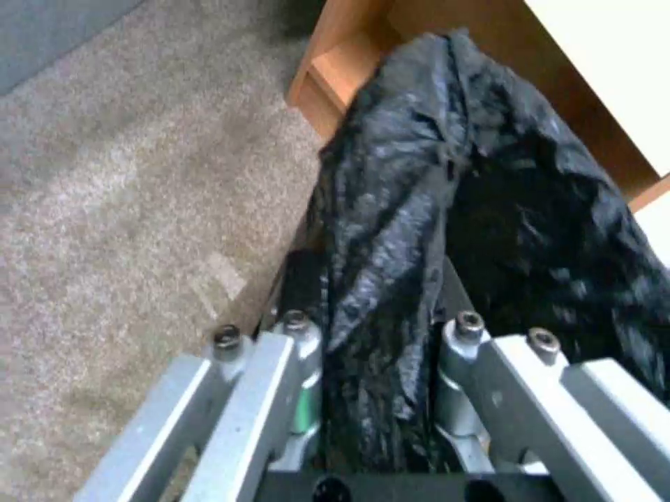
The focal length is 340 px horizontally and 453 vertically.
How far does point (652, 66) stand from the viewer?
30.9cm

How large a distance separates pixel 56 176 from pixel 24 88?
0.078 m

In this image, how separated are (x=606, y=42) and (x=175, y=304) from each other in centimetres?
44.6

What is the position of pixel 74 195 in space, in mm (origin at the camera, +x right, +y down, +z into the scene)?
(-234, -38, 307)

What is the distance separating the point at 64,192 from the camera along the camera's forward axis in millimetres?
303

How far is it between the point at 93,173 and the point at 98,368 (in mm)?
144

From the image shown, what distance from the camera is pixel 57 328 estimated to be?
0.865ft

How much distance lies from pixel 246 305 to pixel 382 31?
49.6 cm

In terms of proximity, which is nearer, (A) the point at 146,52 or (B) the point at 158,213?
(B) the point at 158,213

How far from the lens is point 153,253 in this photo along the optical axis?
326 millimetres

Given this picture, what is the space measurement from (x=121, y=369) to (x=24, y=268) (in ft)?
0.310

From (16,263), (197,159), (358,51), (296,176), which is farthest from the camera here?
(358,51)

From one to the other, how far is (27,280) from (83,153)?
106mm

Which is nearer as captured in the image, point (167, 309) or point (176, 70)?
point (167, 309)

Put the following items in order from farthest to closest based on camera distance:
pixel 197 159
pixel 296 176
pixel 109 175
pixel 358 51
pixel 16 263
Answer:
pixel 358 51
pixel 296 176
pixel 197 159
pixel 109 175
pixel 16 263

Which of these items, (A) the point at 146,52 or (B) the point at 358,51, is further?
(B) the point at 358,51

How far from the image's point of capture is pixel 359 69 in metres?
0.542

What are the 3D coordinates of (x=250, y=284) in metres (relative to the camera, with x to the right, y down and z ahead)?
(-0.089, 0.027, 0.371)

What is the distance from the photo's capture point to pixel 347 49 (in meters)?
0.545

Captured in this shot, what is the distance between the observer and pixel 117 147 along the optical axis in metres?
0.346

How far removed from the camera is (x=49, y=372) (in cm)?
25.1

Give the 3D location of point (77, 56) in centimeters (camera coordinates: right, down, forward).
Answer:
(-27.2, -15.7, 36.0)

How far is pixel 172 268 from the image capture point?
331 millimetres
